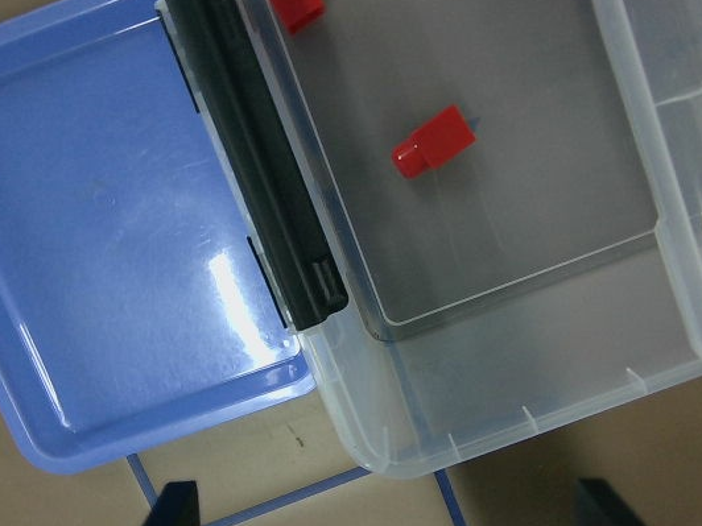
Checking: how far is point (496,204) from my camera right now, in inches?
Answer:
19.0 inches or so.
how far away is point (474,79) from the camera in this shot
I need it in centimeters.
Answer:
I'd say 46.6 centimeters.
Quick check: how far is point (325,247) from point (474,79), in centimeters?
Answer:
Somewhere around 22.3 centimeters.
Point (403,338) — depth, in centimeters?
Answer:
Close to 49.7 centimeters.
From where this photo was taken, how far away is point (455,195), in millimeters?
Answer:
I'd estimate 480 millimeters.
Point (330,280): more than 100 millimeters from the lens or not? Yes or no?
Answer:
yes
